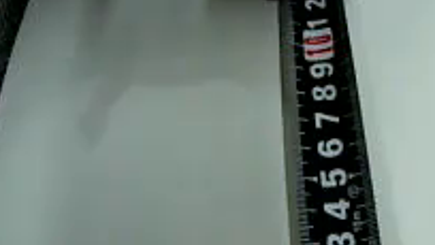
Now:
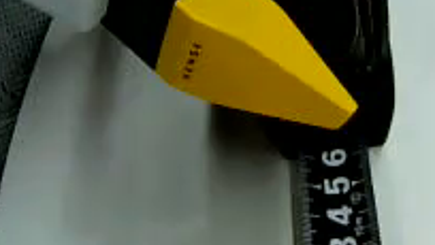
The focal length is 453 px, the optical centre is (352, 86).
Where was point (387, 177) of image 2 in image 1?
[361, 21]
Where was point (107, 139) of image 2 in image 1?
[113, 6]
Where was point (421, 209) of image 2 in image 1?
[391, 45]
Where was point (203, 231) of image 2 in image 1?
[198, 68]
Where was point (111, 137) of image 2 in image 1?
[117, 4]
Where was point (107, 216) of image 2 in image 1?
[111, 66]
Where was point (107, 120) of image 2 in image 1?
out of view
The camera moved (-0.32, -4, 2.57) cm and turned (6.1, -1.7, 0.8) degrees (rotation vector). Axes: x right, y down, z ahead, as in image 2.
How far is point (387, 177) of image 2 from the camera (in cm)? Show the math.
Same point in image 1: (361, 21)
Lens distortion: small
Without the rotation = (361, 21) rotated by (-6.1, 1.7, -0.8) degrees = (374, 69)
Disparity in y = 69 - 177 = -108 px
Pixels from centre = 69 - 86 = -17 px
Depth = (focal length * move down - pixels from centre * move ahead) / disparity = (453 * (-4) - (-17) * 2.57) / (-108) = (-1812 - (-43.69)) / (-108) = -1768.31 / (-108) = 16.4 cm
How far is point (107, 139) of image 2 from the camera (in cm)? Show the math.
Same point in image 1: (113, 6)
Lens distortion: too large to triangulate
Depth by eye: about 17.9 cm
